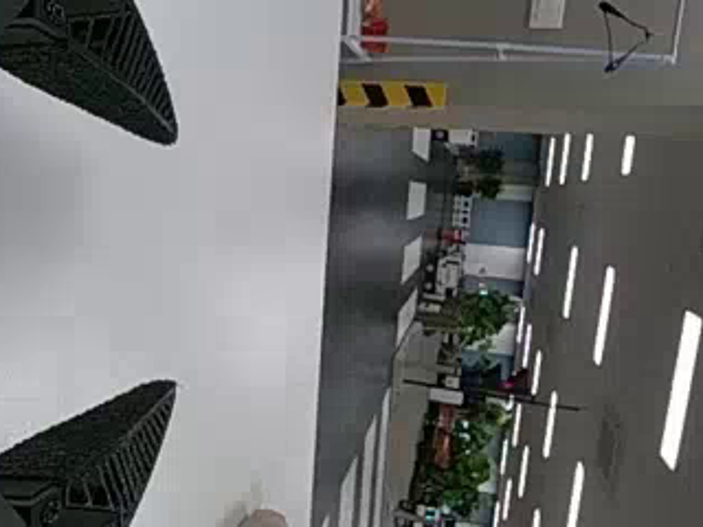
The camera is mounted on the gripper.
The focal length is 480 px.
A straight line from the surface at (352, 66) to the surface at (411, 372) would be 6.60 metres long.
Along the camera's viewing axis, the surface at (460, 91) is 1.95 metres out.
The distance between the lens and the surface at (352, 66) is 2.04 metres.
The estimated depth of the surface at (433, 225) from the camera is 9.87 metres.
